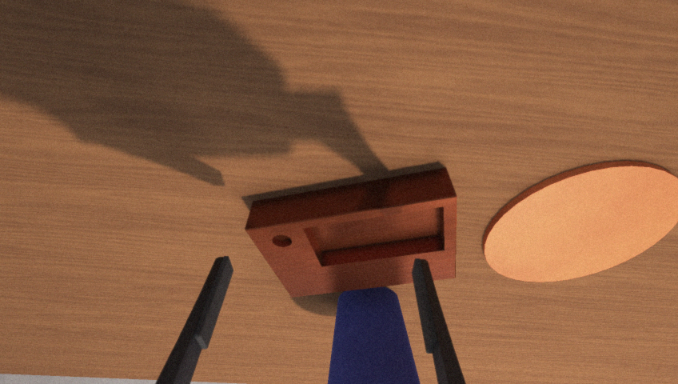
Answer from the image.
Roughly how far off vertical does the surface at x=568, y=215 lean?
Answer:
90 deg.
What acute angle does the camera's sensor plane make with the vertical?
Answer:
47 deg.
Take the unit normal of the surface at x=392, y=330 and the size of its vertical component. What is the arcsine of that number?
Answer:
6 deg.
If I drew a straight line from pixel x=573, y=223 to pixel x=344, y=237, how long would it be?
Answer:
5 inches.
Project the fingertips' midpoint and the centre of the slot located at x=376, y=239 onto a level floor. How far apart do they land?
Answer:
1 inch.
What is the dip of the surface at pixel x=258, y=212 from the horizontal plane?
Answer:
90 deg.
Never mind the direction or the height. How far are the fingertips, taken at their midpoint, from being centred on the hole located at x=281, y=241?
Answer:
1 inch.
